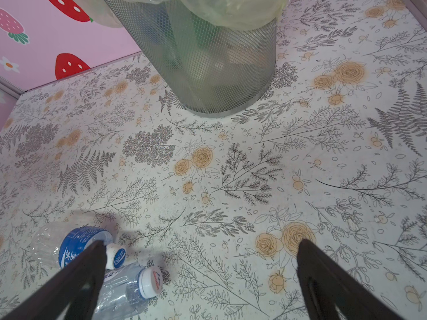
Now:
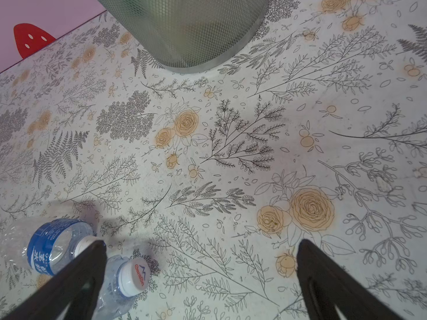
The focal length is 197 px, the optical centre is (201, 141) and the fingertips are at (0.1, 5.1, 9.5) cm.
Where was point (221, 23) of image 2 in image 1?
[239, 86]
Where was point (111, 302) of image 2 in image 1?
[125, 304]
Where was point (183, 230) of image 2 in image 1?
[193, 247]
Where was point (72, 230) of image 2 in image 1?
[101, 236]
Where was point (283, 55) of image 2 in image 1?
[283, 115]
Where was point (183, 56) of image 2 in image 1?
[206, 105]
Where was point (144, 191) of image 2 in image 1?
[162, 210]
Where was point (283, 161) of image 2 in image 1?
[279, 198]
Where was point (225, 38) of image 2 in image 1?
[240, 96]
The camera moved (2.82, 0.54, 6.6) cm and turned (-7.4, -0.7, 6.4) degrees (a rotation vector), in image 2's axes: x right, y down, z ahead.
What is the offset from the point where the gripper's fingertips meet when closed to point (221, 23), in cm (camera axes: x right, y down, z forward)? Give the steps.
Same point in image 1: (239, 86)
Lens distortion: small, but non-square pixels can throw off triangulation
Depth: about 23.7 cm
Right of the camera: about 2.5 cm
Down from the camera: about -13.3 cm
From the fingertips = (right, down, depth) - fingertips = (2.5, -13.3, 23.7) - (0.1, 5.1, 9.5) = (2.4, -18.4, 14.2) cm
Between the fingers? no
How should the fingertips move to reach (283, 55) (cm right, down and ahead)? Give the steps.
Same point in image 1: (283, 115)
Lens distortion: small, but non-square pixels can throw off triangulation
Depth: about 25.9 cm
Right of the camera: about 10.8 cm
Down from the camera: about -10.6 cm
From the fingertips = (right, down, depth) - fingertips = (10.8, -10.6, 25.9) - (0.1, 5.1, 9.5) = (10.7, -15.7, 16.4) cm
Between the fingers? no
